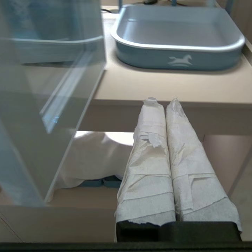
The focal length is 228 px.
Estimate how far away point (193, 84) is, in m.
0.513
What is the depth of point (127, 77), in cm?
52.8
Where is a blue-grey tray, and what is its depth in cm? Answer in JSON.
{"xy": [178, 34], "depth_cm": 72.9}
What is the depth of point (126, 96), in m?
0.475
